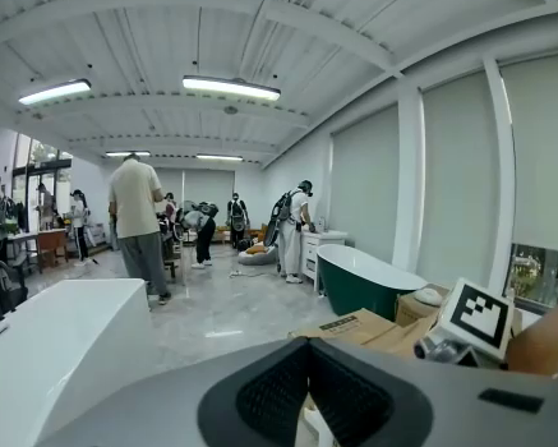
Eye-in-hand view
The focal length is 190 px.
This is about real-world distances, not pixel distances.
distance between pixel (188, 265) and pixel (147, 151) - 314 cm.
pixel (305, 167) vs pixel (210, 138) closest - Pixel (305, 167).
foreground pick, pixel (188, 265) vs pixel (393, 139) - Pixel (393, 139).
distance pixel (127, 285) to pixel (393, 139) - 299 cm.
camera-to-pixel (127, 285) distance - 107 cm.
pixel (165, 310) observed depth - 180 cm.
pixel (147, 151) depth estimate - 438 cm.
line length pixel (305, 167) to pixel (210, 138) - 254 cm.
